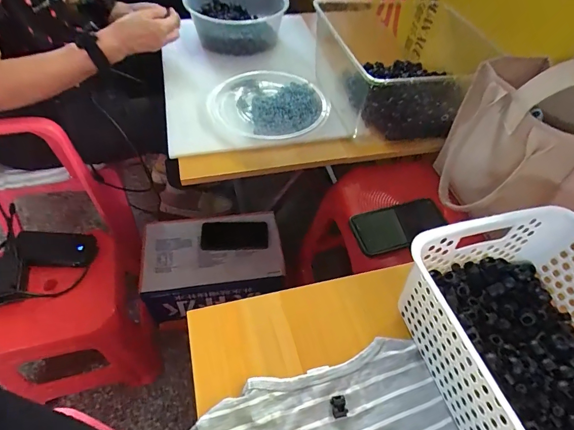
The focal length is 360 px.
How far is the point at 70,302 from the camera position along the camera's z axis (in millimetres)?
692

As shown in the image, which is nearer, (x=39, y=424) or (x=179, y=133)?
(x=39, y=424)

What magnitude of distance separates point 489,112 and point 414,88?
8.39 inches

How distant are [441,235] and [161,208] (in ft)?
3.179

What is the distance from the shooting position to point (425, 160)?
2.376ft

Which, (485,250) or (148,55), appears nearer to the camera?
(485,250)

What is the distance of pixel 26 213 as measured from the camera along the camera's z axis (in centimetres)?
116.9

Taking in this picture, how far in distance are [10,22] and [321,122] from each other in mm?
553

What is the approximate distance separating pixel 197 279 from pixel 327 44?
59.7 centimetres

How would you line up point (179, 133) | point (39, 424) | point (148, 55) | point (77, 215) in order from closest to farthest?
point (39, 424), point (148, 55), point (179, 133), point (77, 215)

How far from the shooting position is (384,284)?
0.460 metres

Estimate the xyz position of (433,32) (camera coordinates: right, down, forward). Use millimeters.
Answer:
(338, -421, 844)

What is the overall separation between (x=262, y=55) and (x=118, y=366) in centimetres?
78.4

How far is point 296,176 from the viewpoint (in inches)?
37.39

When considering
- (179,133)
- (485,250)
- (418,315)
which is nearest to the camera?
(418,315)

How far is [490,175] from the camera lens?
0.557 metres

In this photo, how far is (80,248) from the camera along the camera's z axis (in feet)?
2.495

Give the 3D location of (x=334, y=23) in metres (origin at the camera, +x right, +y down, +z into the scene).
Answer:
(0.145, -0.595, 1.133)

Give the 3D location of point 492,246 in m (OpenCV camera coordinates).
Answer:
(0.238, 0.036, 0.422)

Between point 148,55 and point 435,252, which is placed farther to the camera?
point 148,55

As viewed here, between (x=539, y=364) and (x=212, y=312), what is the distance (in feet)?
1.146

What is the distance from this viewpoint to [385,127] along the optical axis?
0.706 m

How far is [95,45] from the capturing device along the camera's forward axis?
2.151ft
